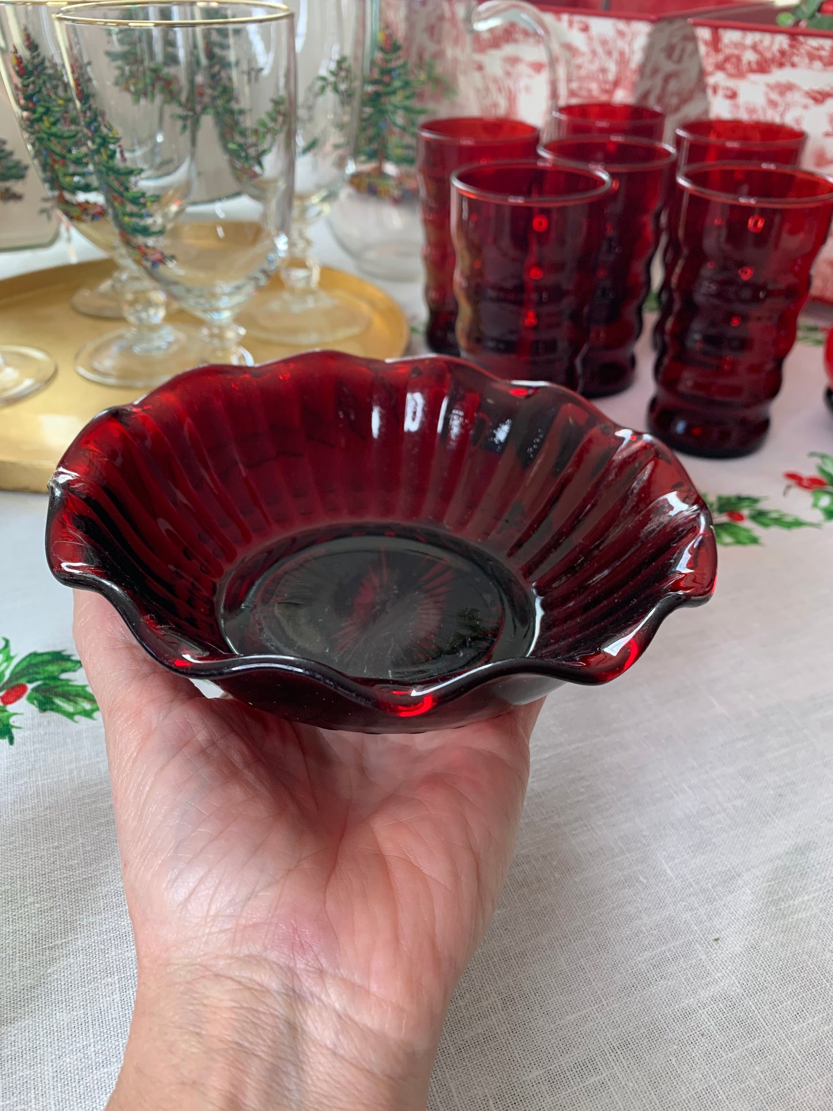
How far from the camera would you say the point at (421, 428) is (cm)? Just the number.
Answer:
48.0
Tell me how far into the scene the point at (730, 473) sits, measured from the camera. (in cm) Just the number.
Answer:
56.4
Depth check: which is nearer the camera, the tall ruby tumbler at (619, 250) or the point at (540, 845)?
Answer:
point at (540, 845)
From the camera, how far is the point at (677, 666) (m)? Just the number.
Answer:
0.458
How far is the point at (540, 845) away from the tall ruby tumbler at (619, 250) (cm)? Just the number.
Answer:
30.3
